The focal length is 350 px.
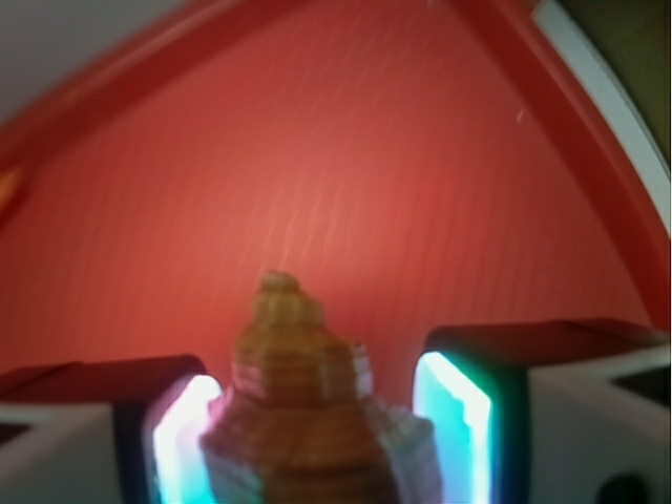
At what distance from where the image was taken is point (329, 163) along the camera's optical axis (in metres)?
0.16

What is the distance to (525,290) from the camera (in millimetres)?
154

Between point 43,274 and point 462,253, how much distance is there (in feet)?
0.64

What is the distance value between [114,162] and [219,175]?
1.98 inches

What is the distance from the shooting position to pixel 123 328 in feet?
0.51

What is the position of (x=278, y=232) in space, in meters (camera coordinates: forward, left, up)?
(0.155, 0.018, 0.011)

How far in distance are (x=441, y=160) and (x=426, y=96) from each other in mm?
31

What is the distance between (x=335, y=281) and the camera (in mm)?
154

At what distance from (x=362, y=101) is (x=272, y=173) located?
0.05m

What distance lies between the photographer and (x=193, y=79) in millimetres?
157

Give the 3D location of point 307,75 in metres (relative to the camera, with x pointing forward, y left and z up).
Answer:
(0.157, 0.006, 0.084)

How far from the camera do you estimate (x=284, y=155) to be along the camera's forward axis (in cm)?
15.6

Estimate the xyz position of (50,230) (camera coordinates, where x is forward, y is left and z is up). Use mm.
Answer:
(155, 126, 13)

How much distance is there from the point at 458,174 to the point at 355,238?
0.06 m

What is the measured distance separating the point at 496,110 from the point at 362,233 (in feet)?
0.28

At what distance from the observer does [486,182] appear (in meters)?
0.15

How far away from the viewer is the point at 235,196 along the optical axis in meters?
0.16

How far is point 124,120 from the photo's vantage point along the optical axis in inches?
6.15
